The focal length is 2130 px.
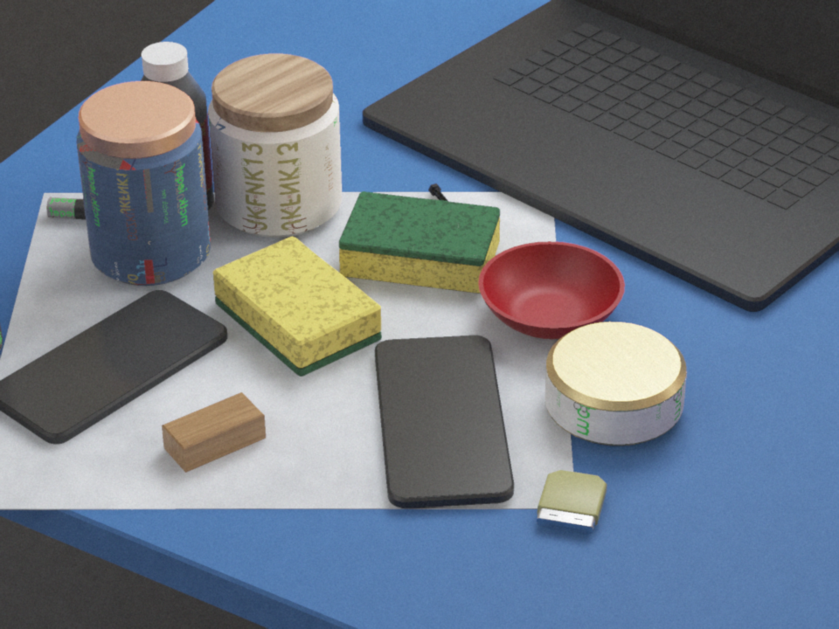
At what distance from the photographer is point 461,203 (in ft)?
4.719

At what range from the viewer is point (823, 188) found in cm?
148.1

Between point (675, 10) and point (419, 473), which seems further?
point (675, 10)

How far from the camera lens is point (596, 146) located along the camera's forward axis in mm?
1526

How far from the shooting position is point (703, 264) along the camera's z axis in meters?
1.411

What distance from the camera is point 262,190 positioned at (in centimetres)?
142.9

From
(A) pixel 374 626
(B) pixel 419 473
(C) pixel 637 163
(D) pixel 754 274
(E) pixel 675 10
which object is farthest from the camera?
(E) pixel 675 10

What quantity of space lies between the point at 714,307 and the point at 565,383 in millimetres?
165

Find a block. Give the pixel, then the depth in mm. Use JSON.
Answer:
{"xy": [213, 432], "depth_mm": 1265}

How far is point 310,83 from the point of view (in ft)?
4.683

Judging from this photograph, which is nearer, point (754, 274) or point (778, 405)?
point (778, 405)

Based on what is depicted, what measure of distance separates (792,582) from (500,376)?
0.242 m

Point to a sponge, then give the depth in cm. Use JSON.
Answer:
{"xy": [419, 241], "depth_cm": 140.4}

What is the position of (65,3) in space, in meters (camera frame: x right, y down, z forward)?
(-0.583, -0.513, 3.512)

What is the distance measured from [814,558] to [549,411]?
18.9cm

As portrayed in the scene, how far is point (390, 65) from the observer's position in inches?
64.62

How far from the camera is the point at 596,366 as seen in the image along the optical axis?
4.224 feet

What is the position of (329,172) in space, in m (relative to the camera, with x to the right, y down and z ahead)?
(-0.061, -0.096, 1.444)

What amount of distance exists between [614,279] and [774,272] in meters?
0.110
